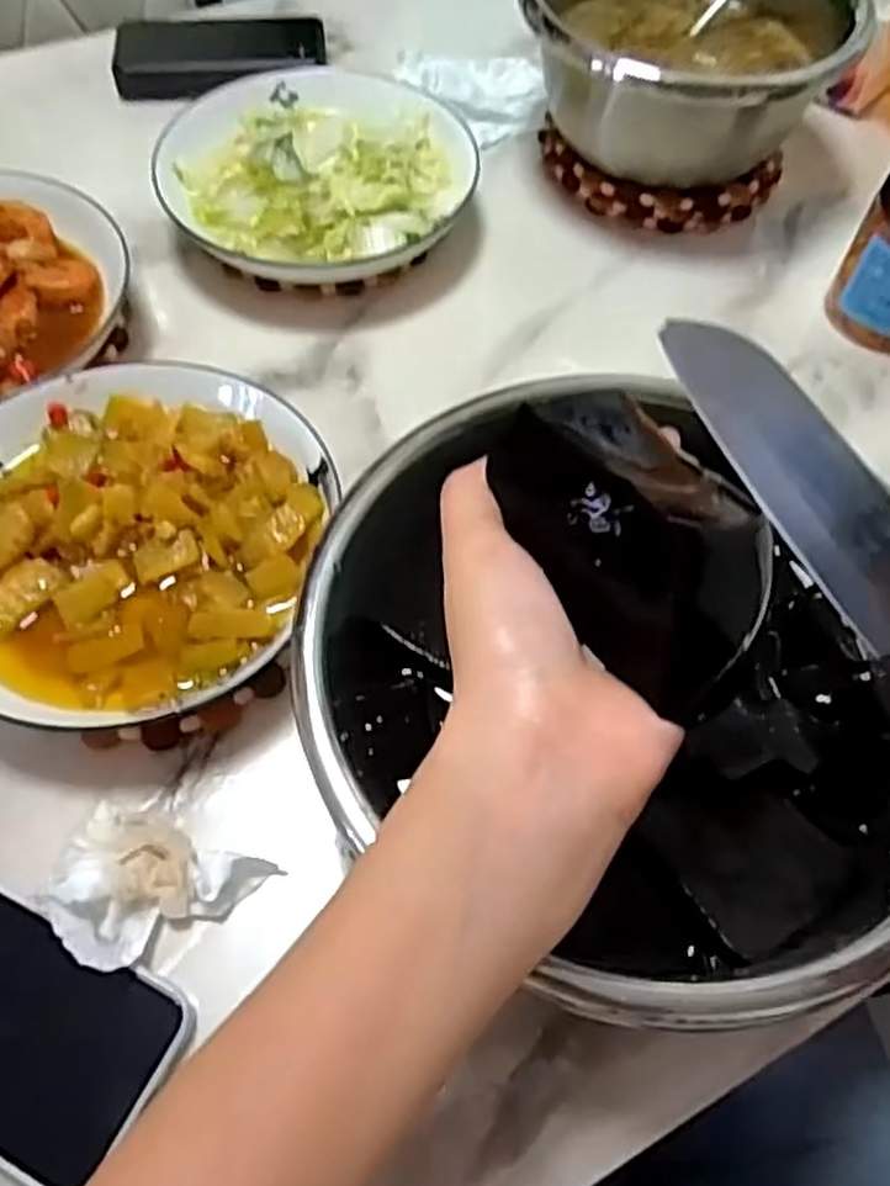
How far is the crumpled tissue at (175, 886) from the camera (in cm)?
33.8
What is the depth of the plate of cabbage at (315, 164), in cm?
57.1
